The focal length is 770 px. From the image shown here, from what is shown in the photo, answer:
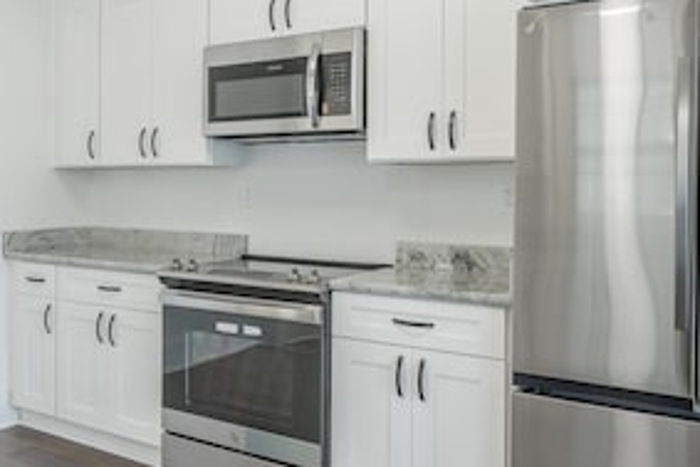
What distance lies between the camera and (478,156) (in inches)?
120

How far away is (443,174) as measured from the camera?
11.2ft

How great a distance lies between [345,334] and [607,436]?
929 mm

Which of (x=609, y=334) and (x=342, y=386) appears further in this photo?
(x=342, y=386)

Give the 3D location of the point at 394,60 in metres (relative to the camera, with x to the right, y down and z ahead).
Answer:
(0.16, -0.70, 3.16)

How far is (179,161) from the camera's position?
3.70 metres

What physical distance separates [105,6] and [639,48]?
2.67 m

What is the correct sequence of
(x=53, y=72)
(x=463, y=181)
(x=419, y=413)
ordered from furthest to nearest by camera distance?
(x=53, y=72) > (x=463, y=181) > (x=419, y=413)

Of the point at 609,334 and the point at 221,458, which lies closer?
the point at 609,334

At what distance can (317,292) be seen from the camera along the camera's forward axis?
9.52 ft

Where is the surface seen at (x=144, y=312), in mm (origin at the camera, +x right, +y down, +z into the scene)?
(-934, 360, 3386)

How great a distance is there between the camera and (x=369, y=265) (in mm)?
3525

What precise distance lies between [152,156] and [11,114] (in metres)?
0.84

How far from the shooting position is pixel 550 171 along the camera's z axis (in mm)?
2429

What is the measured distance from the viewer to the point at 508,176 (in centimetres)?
330

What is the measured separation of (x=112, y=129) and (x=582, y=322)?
253 centimetres

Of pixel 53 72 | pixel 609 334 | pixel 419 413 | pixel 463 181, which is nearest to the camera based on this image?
pixel 609 334

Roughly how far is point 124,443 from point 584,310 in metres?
2.18

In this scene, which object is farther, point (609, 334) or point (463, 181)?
point (463, 181)

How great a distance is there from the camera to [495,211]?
333 centimetres

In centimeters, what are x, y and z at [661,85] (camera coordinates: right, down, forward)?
(82, -41, 229)

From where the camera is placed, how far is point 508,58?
9.75 ft

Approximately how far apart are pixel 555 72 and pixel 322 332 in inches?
47.4
